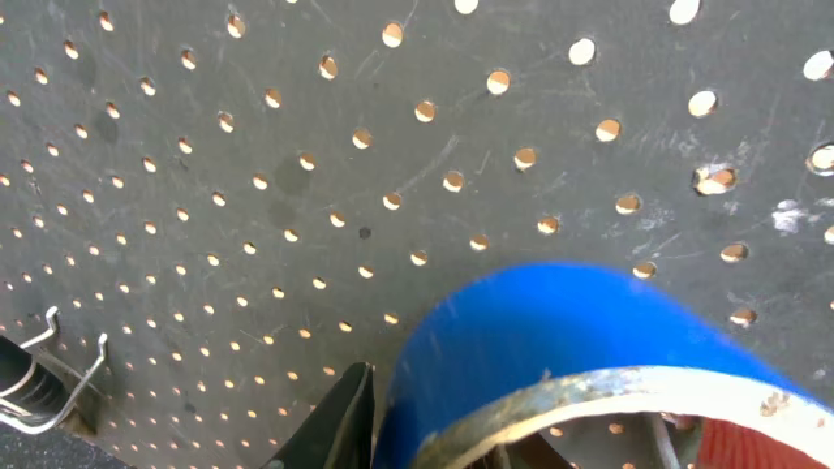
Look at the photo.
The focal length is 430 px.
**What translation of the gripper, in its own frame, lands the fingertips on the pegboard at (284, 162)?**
left by 38 mm, then up by 35 mm, then forward by 44 mm

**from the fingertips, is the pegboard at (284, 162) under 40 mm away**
no

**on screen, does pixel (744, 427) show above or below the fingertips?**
below

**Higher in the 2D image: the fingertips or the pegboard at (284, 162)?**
the pegboard at (284, 162)

